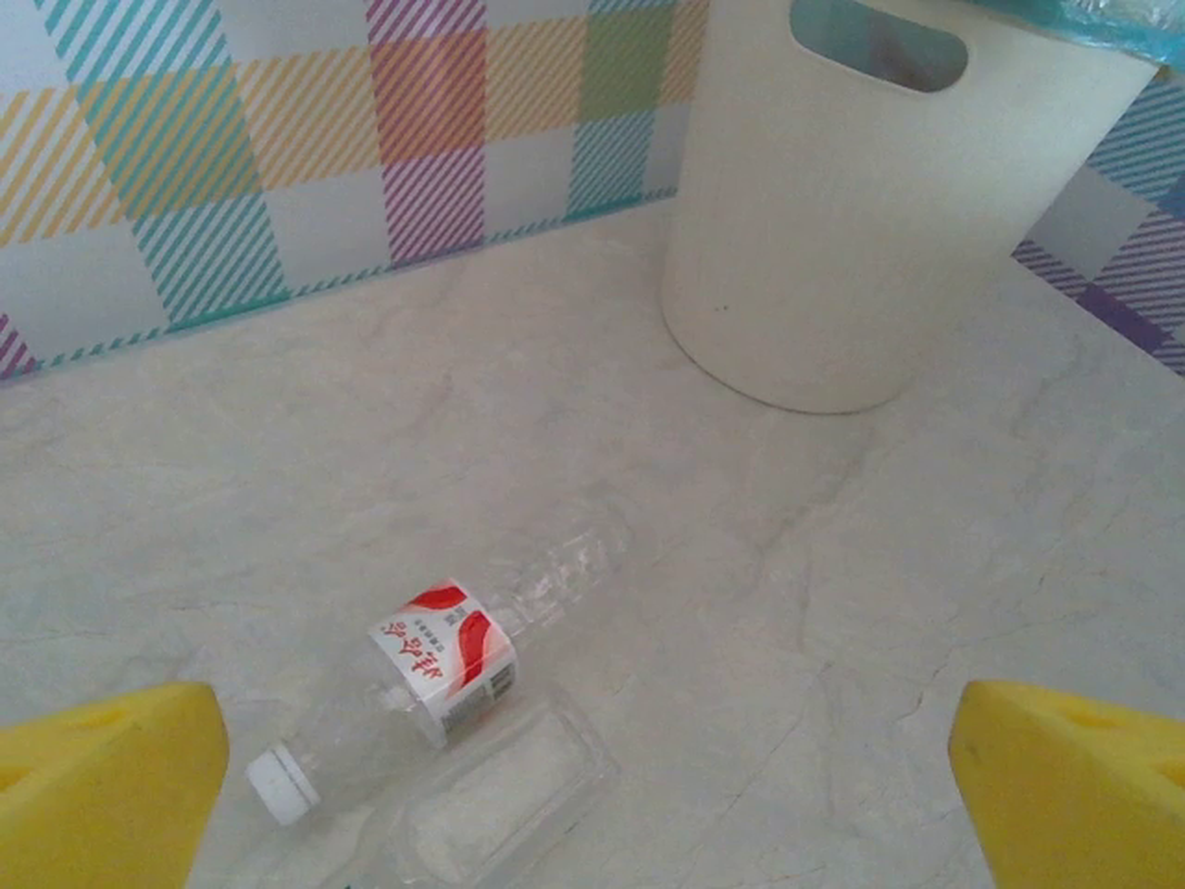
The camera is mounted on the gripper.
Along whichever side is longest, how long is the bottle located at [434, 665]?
Around 0.261 m.

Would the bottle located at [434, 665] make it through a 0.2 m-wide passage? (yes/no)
Yes.

